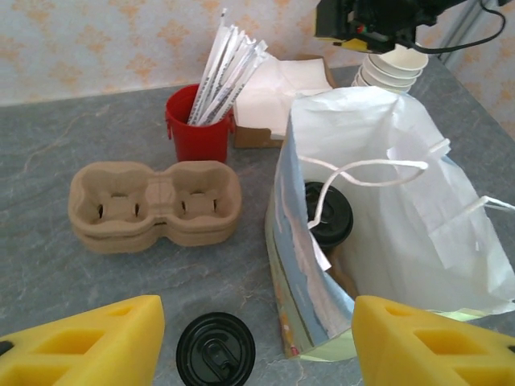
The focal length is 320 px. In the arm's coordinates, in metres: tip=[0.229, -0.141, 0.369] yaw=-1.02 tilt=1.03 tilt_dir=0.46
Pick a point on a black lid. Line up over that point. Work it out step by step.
Black lid: pixel (215, 354)
Going straight down, the gripper lands at: (220, 373)
Offset right in the picture ≈ -0.008 m
Offset up in the picture ≈ 0.020 m
Picture right, in the arm's axes = (cos(yaw), sin(yaw)) = (cos(-1.02), sin(-1.02)) = (0.523, -0.852)
Picture up, in the arm's axes = (-sin(yaw), cos(yaw)) = (0.852, 0.523)
Move = offset right · picture right + offset up · picture up = -0.008 · (0.523, -0.852) + 0.020 · (0.852, 0.523) = (0.013, 0.017) m
New position = tip + move = (0.229, -0.141) + (0.013, 0.017) = (0.242, -0.124) m
Length of the move = √(0.013² + 0.017²) = 0.021 m
Lined up before moving (within 0.02 m)? 0.021 ≥ 0.02, so no
